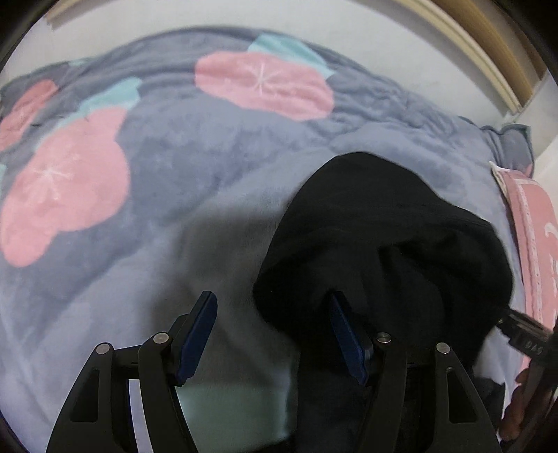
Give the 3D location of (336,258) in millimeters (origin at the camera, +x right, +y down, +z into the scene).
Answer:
(36, 12, 126)

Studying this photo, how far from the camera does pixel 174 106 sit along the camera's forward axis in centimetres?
19.7

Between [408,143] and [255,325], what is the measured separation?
361mm

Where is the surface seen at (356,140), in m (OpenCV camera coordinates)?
(0.115, -0.137, 0.268)

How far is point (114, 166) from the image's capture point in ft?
0.514

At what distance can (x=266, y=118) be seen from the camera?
22.6 centimetres

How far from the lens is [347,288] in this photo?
0.123 metres

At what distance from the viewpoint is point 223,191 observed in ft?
0.590

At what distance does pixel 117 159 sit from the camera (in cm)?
16.0

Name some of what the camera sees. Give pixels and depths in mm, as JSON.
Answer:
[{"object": "plush grey-blue blanket", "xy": [195, 146], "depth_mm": 186}]

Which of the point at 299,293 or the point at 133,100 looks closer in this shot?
the point at 299,293

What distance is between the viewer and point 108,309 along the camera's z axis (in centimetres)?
12.3

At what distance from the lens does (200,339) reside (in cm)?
8.3

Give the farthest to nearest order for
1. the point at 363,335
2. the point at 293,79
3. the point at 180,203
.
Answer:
the point at 293,79 > the point at 180,203 > the point at 363,335

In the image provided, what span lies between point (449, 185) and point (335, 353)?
36.0 cm

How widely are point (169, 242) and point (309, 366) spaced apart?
13.8cm

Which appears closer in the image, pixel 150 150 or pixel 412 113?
pixel 150 150

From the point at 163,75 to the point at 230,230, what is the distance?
0.870 feet
